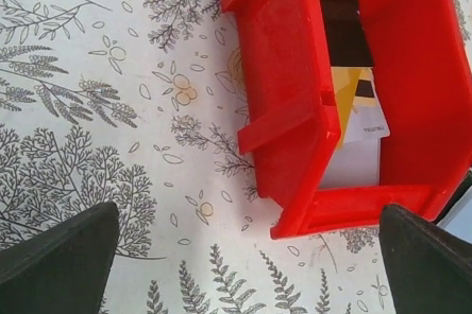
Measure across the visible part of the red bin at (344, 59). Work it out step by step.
True span ~ 12.8 cm
Edge pixels: (244, 72), (463, 44)
Apparent span = sqrt((463 - 244)**2 + (72 - 44)**2) = 221 px
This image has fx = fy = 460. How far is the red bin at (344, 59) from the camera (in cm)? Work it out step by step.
Distance from the camera = focal length * true span / apparent span = 460 * 12.8 / 221 = 26.6 cm
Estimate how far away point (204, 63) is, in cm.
26.5
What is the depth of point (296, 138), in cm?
21.6
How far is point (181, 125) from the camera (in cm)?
24.7
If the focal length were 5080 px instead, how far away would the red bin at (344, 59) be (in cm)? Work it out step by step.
Distance from the camera = focal length * true span / apparent span = 5080 * 12.8 / 221 = 294.2 cm
